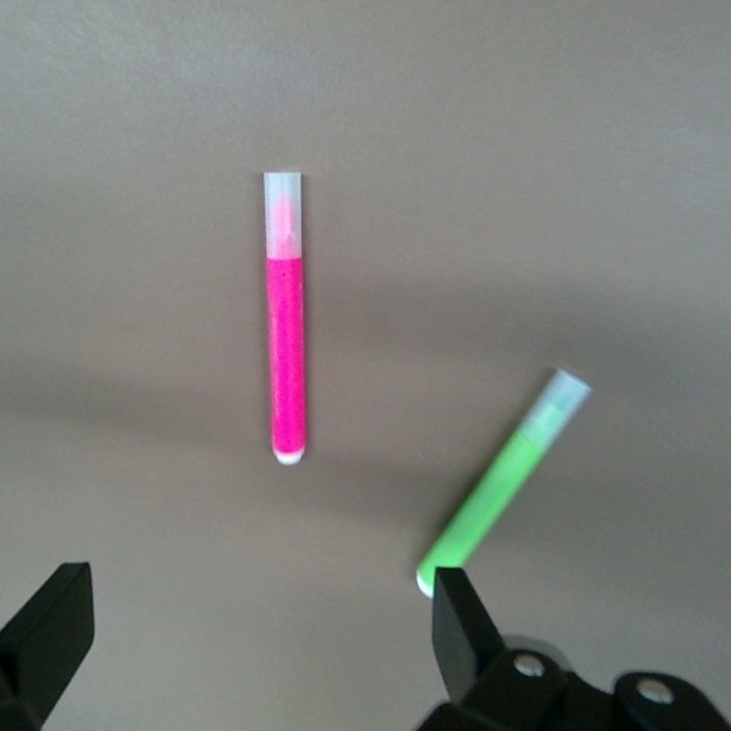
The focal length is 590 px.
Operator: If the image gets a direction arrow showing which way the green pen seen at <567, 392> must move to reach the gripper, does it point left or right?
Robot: left
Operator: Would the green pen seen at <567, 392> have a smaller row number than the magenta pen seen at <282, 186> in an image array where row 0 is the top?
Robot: no
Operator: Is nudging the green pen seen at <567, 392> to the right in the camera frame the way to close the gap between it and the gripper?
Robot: no
